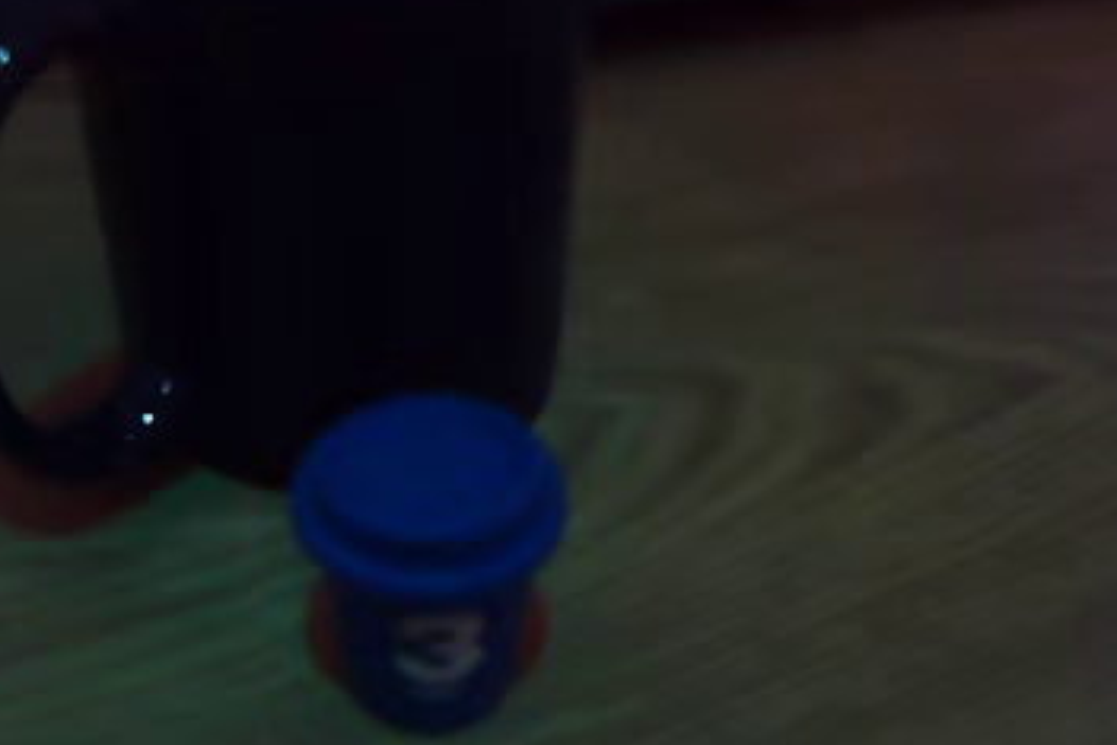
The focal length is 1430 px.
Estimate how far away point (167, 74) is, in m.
0.20
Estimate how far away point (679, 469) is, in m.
0.25
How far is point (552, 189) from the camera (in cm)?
22.8
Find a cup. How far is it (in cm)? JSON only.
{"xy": [431, 498], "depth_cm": 18.2}
